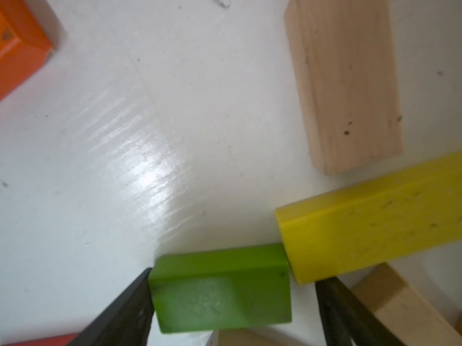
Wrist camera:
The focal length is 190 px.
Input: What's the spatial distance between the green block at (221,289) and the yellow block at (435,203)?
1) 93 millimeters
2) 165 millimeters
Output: 1
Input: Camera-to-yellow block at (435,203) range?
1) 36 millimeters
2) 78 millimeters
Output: 2
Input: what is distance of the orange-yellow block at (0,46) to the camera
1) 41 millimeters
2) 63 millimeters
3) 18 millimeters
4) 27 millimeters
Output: 2
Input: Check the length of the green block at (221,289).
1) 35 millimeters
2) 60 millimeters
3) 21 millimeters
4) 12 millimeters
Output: 2
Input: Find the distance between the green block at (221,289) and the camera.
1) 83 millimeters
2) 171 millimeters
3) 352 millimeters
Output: 1
